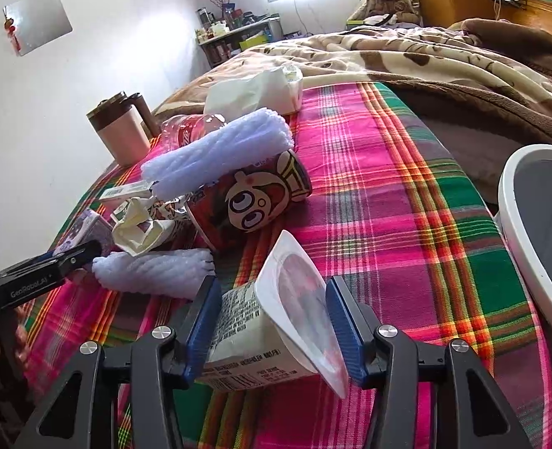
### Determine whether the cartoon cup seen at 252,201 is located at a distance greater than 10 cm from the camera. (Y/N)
Y

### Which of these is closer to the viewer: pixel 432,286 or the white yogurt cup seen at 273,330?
white yogurt cup seen at 273,330

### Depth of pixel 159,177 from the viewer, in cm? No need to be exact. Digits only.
17

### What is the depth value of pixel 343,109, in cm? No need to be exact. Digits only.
30

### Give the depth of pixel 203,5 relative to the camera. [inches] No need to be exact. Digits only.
68

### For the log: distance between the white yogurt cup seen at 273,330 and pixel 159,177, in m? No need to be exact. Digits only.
0.14

